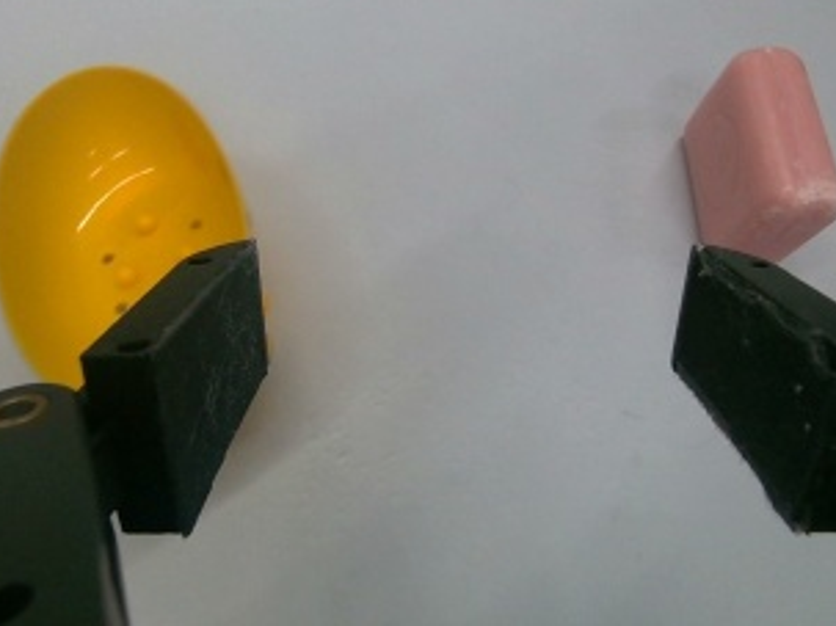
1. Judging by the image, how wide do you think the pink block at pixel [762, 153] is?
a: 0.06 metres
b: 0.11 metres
a: 0.06 metres
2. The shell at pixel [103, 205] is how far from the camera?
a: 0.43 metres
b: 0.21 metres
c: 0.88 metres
b: 0.21 metres
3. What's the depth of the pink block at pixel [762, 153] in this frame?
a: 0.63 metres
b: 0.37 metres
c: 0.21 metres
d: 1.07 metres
c: 0.21 metres
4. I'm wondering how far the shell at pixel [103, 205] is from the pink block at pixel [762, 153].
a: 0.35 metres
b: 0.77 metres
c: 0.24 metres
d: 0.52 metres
c: 0.24 metres
